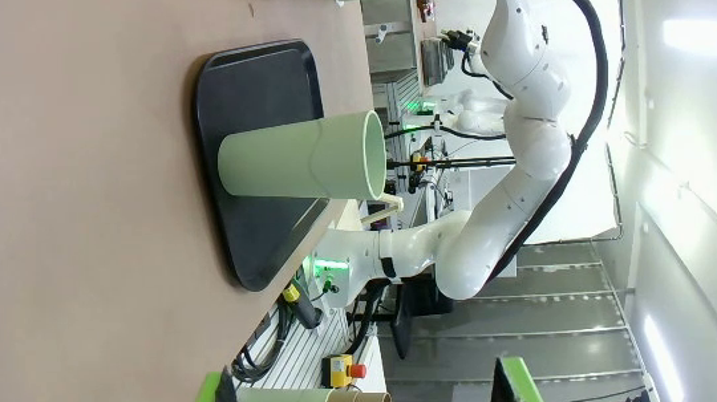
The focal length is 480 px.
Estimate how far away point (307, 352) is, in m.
1.054
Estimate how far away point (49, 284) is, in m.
0.258
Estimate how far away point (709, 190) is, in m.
2.388
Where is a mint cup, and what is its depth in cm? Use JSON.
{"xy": [332, 158], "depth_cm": 41.7}
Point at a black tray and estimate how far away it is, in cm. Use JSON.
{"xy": [252, 88], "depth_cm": 55.6}
